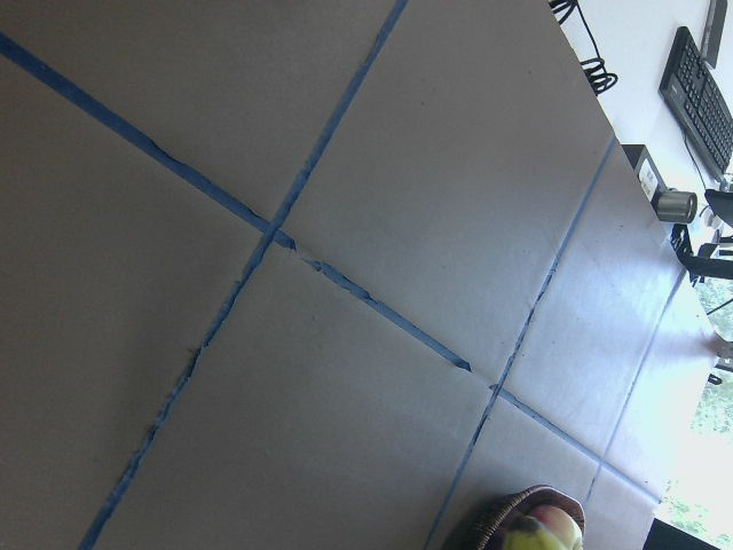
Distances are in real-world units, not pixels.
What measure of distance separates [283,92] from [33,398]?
27.3 centimetres

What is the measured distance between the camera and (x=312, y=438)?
0.490m

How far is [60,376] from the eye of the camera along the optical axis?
342mm

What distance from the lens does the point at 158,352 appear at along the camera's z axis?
38.2cm

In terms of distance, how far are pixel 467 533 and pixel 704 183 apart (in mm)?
1041

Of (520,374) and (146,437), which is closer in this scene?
(146,437)

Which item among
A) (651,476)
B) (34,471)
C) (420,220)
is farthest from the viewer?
(651,476)

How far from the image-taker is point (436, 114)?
1.708 feet

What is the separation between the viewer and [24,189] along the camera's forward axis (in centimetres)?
31.2

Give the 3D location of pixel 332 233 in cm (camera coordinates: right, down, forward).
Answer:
(-3.0, -3.9, 46.3)

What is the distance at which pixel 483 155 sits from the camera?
57.6cm

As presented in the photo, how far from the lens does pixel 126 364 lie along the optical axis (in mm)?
368

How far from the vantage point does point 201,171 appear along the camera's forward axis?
1.242ft

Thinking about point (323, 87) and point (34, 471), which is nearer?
point (34, 471)

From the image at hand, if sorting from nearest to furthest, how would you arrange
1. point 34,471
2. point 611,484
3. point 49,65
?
point 49,65
point 34,471
point 611,484

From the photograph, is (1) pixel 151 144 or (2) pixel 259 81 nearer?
(1) pixel 151 144

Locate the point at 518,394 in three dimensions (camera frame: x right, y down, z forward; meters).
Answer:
(0.201, 0.155, 0.708)

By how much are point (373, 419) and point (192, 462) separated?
189mm

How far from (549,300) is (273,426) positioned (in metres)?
0.428

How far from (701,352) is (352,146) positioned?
1085 millimetres

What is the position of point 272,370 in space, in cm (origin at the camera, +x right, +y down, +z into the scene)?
(-8.0, 7.8, 44.8)

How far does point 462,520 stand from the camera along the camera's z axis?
0.676 m

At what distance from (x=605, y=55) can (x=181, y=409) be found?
834 mm
